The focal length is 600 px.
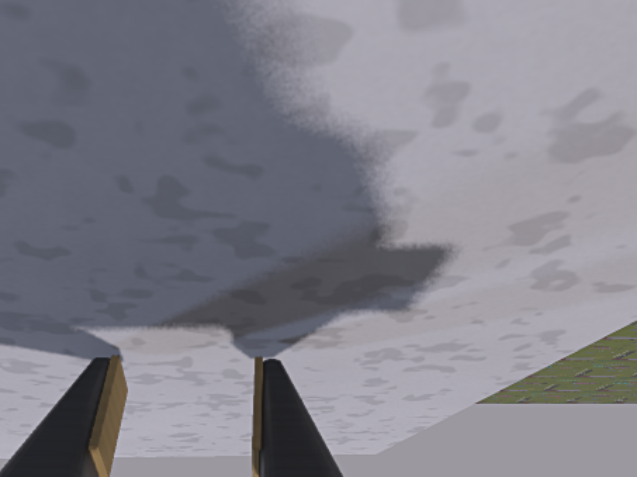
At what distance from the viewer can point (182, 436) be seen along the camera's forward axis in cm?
18.1

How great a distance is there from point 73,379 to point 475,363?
3.08 inches

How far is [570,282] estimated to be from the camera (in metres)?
0.083

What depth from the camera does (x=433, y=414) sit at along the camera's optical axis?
165 millimetres

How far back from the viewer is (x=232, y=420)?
0.161m

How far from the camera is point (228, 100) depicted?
4.5 centimetres

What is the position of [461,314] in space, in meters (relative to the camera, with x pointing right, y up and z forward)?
(0.021, -0.011, 0.093)

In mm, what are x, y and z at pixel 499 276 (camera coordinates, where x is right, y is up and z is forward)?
(23, -5, 80)

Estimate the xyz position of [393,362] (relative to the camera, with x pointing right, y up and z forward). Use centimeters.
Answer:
(1.4, -2.3, 11.6)

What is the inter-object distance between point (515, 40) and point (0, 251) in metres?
0.057

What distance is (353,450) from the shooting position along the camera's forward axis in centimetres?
22.3

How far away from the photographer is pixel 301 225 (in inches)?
2.54

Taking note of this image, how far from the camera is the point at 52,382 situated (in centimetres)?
11.8

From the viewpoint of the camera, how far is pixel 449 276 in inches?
3.12
